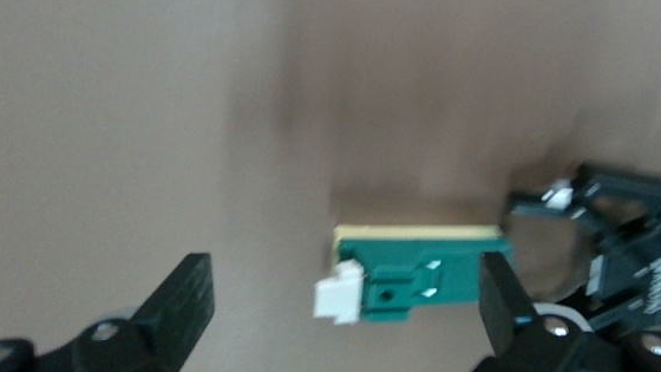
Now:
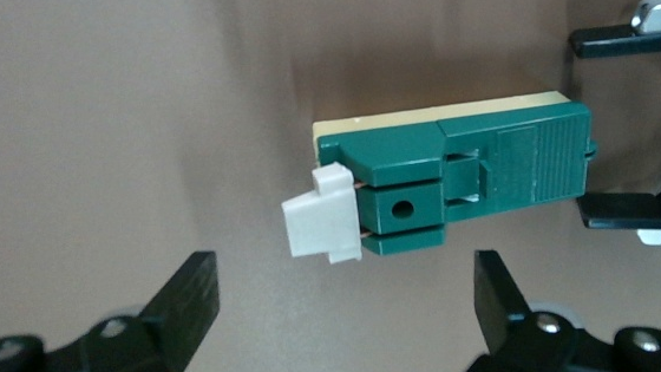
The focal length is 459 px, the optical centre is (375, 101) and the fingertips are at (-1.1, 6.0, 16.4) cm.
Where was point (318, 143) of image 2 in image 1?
[339, 242]
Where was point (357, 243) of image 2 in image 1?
[356, 314]
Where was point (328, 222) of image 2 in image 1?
[341, 299]
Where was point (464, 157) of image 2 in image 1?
[430, 265]
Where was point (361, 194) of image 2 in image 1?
[365, 283]
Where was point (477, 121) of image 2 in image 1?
[441, 242]
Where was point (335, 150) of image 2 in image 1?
[350, 250]
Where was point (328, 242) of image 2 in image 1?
[338, 311]
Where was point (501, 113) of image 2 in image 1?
[456, 240]
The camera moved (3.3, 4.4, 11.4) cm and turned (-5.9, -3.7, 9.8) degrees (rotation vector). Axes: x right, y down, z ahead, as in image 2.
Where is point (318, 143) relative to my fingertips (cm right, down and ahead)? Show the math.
In image 1: (339, 242)
Lens distortion: small
Without the rotation = (339, 242) rotated by (5.9, 3.7, -9.8) degrees = (389, 193)
Shift in x = 389 - 318 = 71 px
Pixels from centre = 389 - 375 = 14 px
Depth = (focal length · move right - pixels from centre · move ahead) / shift = (459 · 3.3 - 14 · 11.4) / 71 = (1514.7 - 159.6) / 71 = 1355.1 / 71 = 19.1 cm
Right of the camera = (x - centre x) · depth / focal length = (318 - 375) · 19.1 / 459 = -2.4 cm
Down from the camera = (y - centre y) · depth / focal length = (143 - 101) · 19.1 / 459 = 1.7 cm
From the fingertips = (right, down, depth) - fingertips = (-2.4, 1.7, 19.1) - (-1.1, 6.0, 16.4) = (-1.3, -4.3, 2.7) cm
Would closing now pinch that exact spot? no
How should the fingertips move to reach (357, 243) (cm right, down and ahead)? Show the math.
In image 1: (356, 314)
Lens distortion: small
Without the rotation = (356, 314) rotated by (5.9, 3.7, -9.8) degrees = (417, 257)
Shift in x = 417 - 357 = 60 px
Pixels from centre = 417 - 375 = 42 px
Depth = (focal length · move right - pixels from centre · move ahead) / shift = (459 · 3.3 - 42 · 11.4) / 60 = (1514.7 - 478.8) / 60 = 1035.9 / 60 = 17.3 cm
Right of the camera = (x - centre x) · depth / focal length = (357 - 375) · 17.3 / 459 = -0.7 cm
Down from the camera = (y - centre y) · depth / focal length = (243 - 101) · 17.3 / 459 = 5.4 cm
From the fingertips = (right, down, depth) - fingertips = (-0.7, 5.4, 17.3) - (-1.1, 6.0, 16.4) = (0.4, -0.6, 0.9) cm
Would closing now pinch that exact spot? maybe
